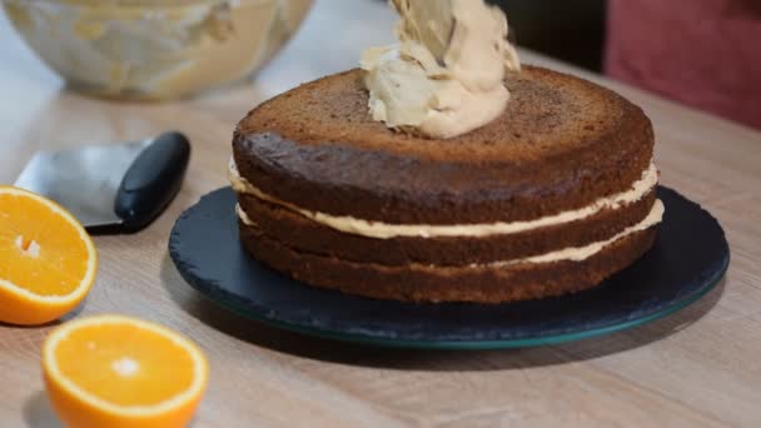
* **the cake server with black handle at pixel (112, 180) depth:** 1114 millimetres
* **the chocolate sponge cake layer at pixel (448, 194) depth:** 896 millimetres
* **the black plastic handle at pixel (153, 180) depth:** 1095 millimetres
* **the dark slate cake board at pixel (458, 322) depth:** 891 millimetres
* **the point at (324, 53) depth:** 1449 millimetres
* **the point at (621, 165) depth:** 939 millimetres
